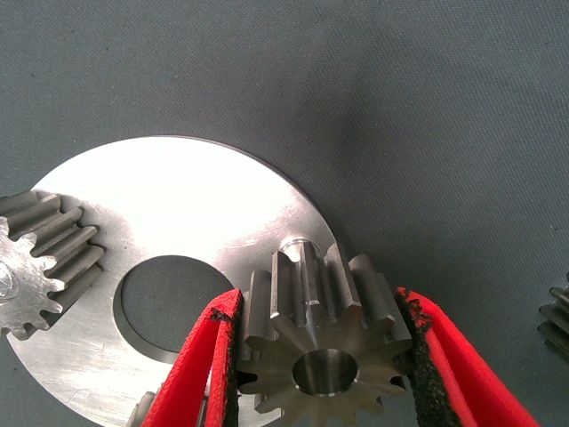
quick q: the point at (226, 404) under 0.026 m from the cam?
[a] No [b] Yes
[a] No
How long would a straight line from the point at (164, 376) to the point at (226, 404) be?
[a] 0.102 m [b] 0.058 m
[a] 0.102 m
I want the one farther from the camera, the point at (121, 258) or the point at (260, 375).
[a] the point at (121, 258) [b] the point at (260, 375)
[a] the point at (121, 258)
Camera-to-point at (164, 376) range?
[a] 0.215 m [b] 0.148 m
[b] 0.148 m
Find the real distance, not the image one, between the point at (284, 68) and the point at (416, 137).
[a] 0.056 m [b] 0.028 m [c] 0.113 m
[a] 0.056 m
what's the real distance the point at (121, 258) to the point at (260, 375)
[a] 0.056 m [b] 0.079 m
[b] 0.079 m
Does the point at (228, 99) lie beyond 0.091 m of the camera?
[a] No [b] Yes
[b] Yes
